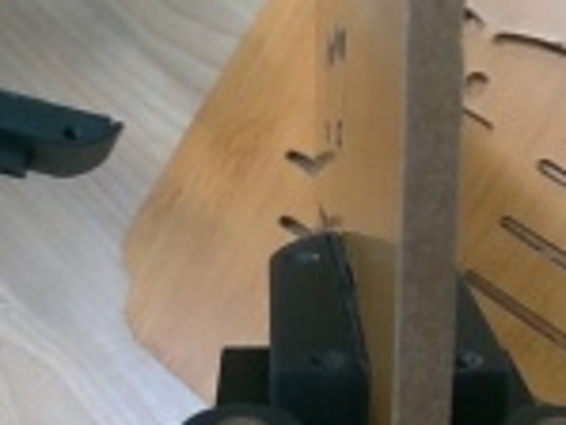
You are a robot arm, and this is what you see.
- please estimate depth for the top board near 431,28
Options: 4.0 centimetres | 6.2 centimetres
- 6.2 centimetres
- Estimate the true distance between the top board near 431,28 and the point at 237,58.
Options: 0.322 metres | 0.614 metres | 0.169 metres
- 0.169 metres
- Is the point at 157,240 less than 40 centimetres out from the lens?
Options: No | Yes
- Yes
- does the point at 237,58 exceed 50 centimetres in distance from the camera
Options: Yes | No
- No
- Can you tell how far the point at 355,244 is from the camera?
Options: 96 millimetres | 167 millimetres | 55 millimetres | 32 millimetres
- 96 millimetres
